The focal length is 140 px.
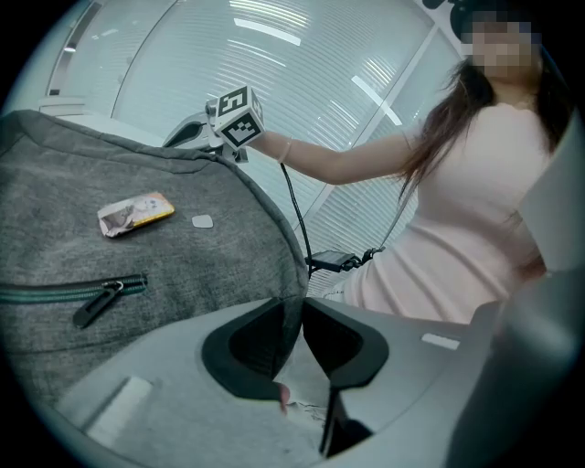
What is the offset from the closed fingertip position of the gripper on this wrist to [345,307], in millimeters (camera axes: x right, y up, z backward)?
(29, 2, 25)

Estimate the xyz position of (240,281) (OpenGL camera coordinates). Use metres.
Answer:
(-0.043, -0.041, -0.110)

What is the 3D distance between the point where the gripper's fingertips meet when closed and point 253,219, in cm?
10.2

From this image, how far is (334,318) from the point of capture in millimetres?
73

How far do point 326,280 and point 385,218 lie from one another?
0.519 meters

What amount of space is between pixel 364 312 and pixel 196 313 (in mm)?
109

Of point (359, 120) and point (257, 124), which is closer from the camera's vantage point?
point (257, 124)

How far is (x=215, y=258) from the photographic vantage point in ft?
0.365

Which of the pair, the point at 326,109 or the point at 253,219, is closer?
the point at 253,219

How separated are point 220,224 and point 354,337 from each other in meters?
0.157

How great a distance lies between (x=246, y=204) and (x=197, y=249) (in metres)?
0.090

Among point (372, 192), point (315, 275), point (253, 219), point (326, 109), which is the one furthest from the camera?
point (315, 275)

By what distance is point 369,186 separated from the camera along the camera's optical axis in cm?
56.9

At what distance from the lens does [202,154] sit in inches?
8.00

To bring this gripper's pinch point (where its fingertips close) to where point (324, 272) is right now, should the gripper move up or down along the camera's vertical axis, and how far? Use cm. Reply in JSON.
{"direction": "down", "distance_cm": 19.6}

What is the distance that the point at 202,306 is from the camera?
0.248ft

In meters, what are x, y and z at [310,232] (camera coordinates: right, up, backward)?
(0.090, 0.001, -0.662)

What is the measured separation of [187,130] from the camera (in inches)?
7.34

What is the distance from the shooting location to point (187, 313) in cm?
6.7

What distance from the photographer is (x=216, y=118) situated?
0.166 metres

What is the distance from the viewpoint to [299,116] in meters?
0.413

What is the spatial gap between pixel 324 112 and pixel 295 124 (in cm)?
11.9

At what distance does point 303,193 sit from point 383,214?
45.8cm

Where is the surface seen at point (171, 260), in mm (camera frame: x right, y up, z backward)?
(-90, -20, -83)

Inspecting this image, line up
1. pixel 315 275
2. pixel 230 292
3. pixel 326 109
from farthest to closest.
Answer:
pixel 315 275
pixel 326 109
pixel 230 292

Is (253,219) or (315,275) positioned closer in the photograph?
(253,219)

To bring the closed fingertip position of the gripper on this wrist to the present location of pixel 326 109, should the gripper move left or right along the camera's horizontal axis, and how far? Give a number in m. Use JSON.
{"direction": "right", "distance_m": 0.123}
